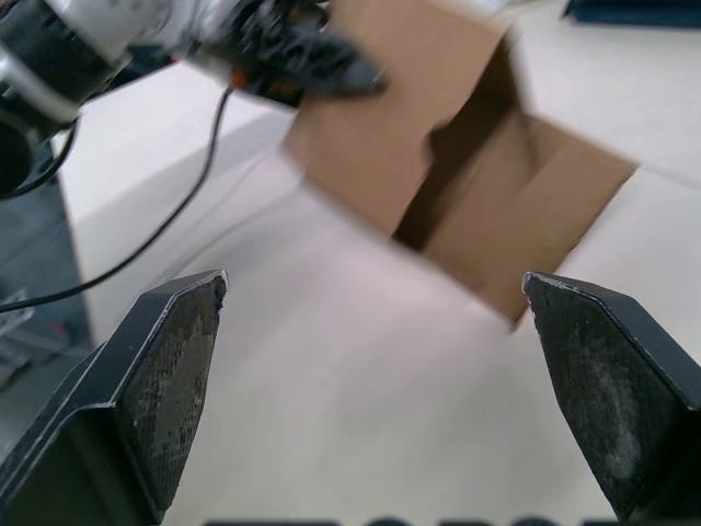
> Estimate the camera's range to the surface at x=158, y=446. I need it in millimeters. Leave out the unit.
66
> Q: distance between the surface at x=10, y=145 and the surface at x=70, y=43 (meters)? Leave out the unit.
0.066
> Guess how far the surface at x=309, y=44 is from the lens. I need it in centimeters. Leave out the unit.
20.6
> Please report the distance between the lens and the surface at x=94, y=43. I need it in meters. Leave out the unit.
0.231
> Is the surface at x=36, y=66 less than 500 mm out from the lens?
Yes.
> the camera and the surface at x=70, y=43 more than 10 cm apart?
Yes.
